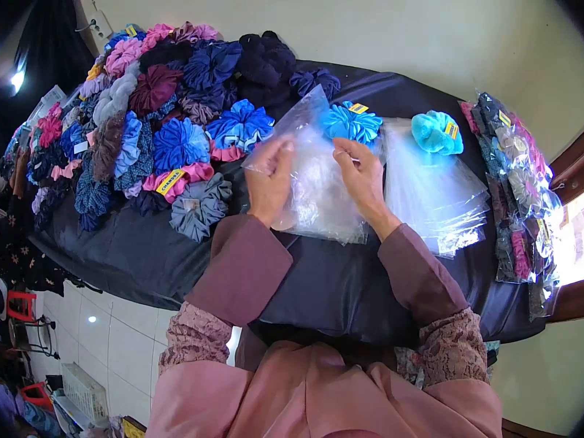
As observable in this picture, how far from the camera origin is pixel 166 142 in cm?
37.0

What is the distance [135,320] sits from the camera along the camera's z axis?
977 millimetres

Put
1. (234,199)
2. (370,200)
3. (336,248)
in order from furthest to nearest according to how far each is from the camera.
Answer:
(234,199) → (336,248) → (370,200)

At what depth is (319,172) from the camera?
1.323 ft

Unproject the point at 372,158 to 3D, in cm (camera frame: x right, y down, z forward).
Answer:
(12.4, -9.5, 32.6)

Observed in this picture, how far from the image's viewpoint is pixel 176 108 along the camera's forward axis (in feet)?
1.28

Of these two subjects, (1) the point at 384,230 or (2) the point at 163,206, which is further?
(2) the point at 163,206

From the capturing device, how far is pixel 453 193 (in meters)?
0.36

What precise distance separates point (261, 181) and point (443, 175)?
0.37 meters

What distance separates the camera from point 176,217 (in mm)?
383

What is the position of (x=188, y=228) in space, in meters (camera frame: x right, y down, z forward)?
(-0.182, 0.015, 0.369)

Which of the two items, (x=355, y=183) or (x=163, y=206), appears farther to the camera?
(x=163, y=206)

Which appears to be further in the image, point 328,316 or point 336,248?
point 336,248

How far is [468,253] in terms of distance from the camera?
35.1cm

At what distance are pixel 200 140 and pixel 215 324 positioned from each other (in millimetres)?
341

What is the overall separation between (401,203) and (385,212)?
0.09 m

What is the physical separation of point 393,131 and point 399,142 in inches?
1.37

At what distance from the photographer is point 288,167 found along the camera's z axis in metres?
0.33

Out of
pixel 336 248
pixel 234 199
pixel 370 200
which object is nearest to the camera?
pixel 370 200

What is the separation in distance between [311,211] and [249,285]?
0.531ft

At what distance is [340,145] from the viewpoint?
1.200ft

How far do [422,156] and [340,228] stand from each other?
0.26 meters

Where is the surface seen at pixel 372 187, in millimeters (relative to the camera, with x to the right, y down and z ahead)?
(119, -47, 314)
